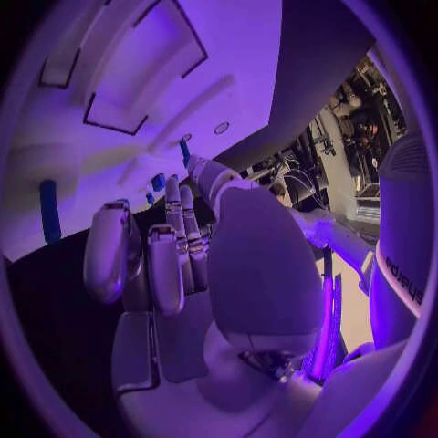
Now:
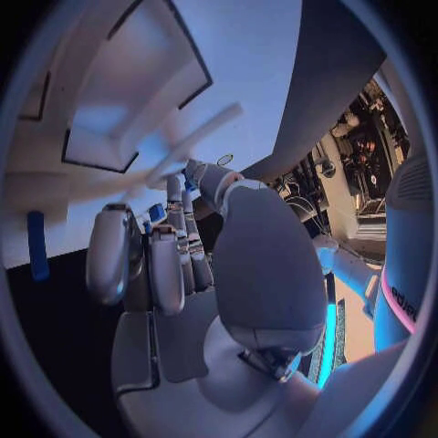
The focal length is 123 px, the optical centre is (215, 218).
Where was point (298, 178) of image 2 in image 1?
[298, 155]
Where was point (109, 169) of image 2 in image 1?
[122, 130]
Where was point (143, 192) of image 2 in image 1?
[148, 161]
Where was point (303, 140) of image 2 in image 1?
[299, 113]
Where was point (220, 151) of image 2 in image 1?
[217, 118]
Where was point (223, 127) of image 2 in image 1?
[219, 96]
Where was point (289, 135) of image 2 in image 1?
[284, 107]
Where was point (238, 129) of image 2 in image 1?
[233, 98]
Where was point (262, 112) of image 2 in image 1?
[254, 83]
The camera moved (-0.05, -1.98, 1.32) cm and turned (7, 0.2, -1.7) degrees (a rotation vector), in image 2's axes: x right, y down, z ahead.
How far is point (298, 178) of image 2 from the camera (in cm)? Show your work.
Match in image 1: (298, 155)
Lens distortion: too large to triangulate
Estimated depth ~ 54.6 cm
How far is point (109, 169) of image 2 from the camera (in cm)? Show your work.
Match in image 1: (122, 130)
Lens distortion: too large to triangulate
Estimated depth ~ 5.3 cm
